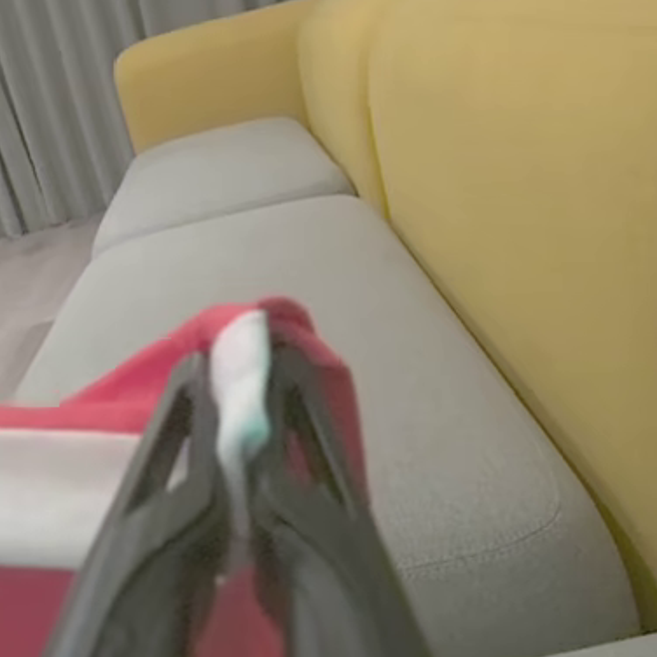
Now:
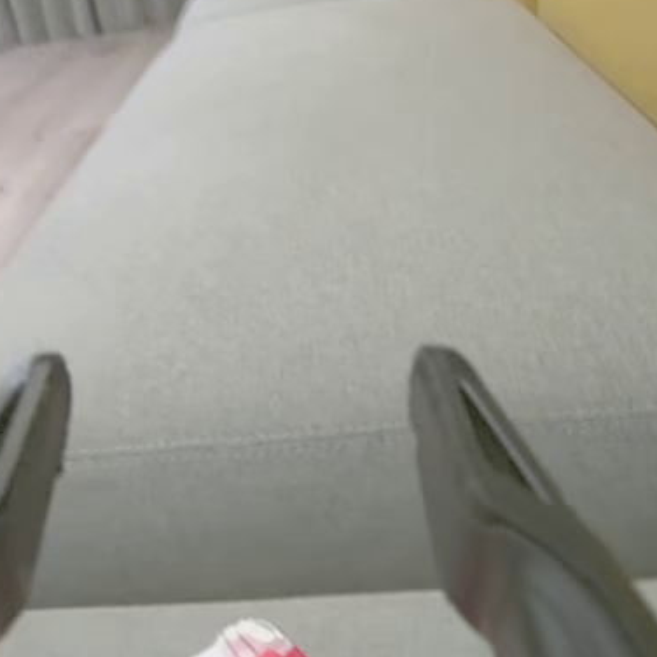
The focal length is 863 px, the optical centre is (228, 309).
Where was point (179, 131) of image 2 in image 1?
[94, 361]
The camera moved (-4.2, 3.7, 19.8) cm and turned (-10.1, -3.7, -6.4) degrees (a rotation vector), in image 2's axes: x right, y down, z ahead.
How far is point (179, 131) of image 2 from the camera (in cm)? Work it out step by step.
Match in image 1: (94, 361)
Lens distortion: small
With the camera's turn undone = (94, 361) rotated by (10.1, 3.7, 6.4) degrees = (154, 197)
Disparity in y = 197 − 131 = 66 px
Pixels from centre = 197 − 309 = -112 px
Depth = (focal length × move down − pixels from centre × move ahead) / disparity = (863 × 3.7 − (-112) × 19.8) / 66 = (3193.1 − (-2217.6)) / 66 = 5410.7 / 66 = 82.0 cm
